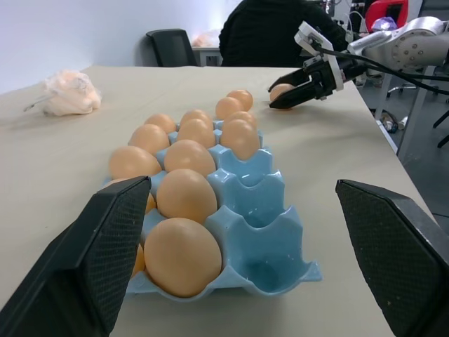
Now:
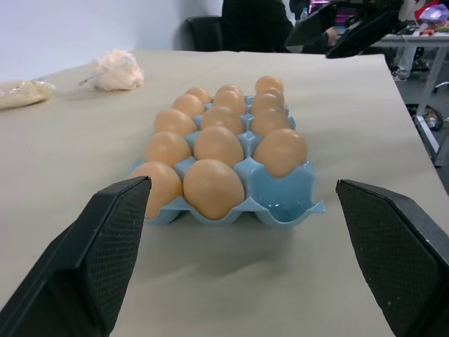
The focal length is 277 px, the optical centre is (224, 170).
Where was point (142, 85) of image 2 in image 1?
[100, 107]
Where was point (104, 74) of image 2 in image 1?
[53, 98]
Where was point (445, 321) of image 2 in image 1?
on the gripper
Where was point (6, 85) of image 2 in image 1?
out of view
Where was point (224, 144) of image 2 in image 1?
[192, 192]
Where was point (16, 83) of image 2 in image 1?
out of view
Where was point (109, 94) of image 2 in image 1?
[61, 119]
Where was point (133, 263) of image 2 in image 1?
on the gripper
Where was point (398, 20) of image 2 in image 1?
moved
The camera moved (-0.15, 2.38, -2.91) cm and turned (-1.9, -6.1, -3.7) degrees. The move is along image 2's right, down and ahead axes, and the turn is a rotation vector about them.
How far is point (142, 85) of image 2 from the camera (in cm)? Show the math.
Same point in image 1: (100, 107)
Lens distortion: small
Without the rotation = (100, 107) rotated by (1.9, 6.1, 3.7) degrees = (137, 93)
Parallax in y = 93 − 85 = 8 px, too small to triangulate
Depth by eye ≈ 50.8 cm
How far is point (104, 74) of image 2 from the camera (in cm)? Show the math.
Same point in image 1: (53, 98)
Lens distortion: small
Without the rotation = (53, 98) rotated by (1.9, 6.1, 3.7) degrees = (95, 83)
Parallax in x = 95 − 104 = -9 px, too small to triangulate
Depth by eye ≈ 45.6 cm
